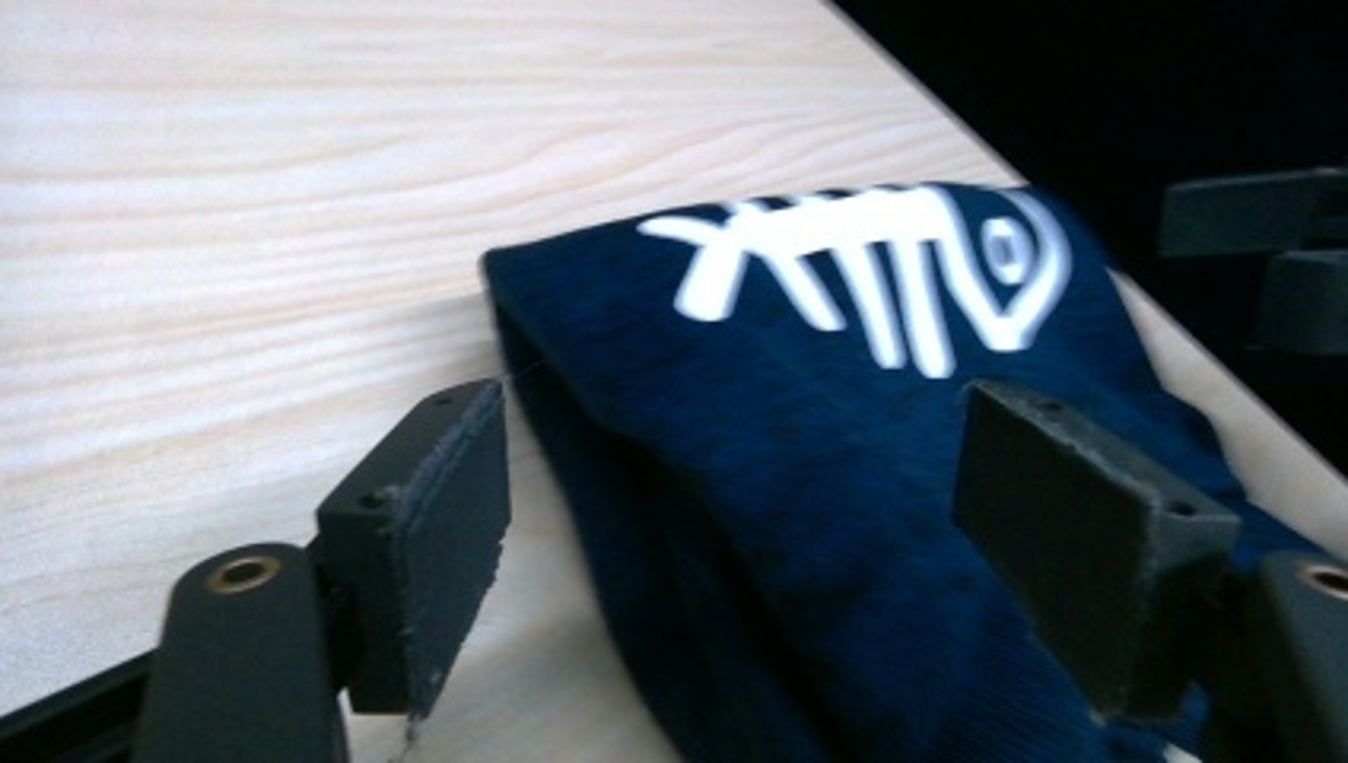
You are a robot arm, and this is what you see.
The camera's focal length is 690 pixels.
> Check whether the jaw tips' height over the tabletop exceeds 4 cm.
yes
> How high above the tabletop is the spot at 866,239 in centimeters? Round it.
5
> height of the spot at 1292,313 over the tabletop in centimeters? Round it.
8
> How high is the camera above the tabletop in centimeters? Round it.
14
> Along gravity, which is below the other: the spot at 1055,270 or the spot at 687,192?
spot at 687,192
